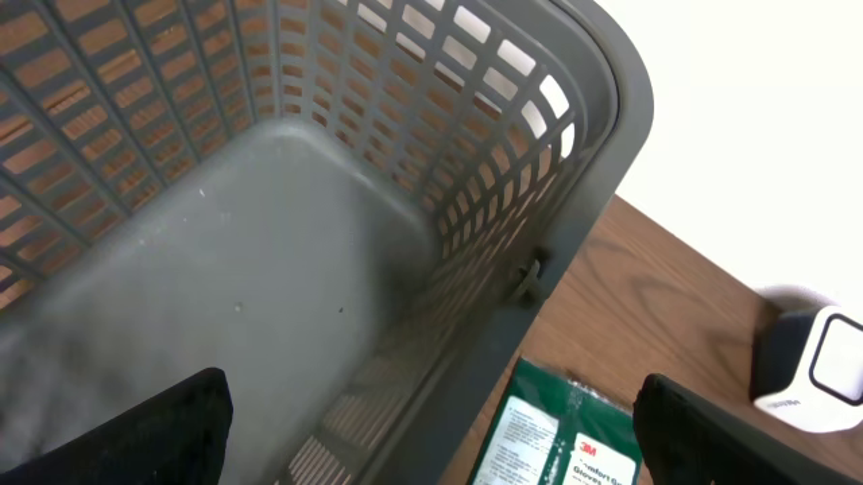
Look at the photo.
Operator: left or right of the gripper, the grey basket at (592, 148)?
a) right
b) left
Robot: a
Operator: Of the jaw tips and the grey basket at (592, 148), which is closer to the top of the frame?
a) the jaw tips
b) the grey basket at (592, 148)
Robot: b
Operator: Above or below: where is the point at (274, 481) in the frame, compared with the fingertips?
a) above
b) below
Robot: b
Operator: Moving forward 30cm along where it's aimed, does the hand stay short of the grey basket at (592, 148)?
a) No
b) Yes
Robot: a
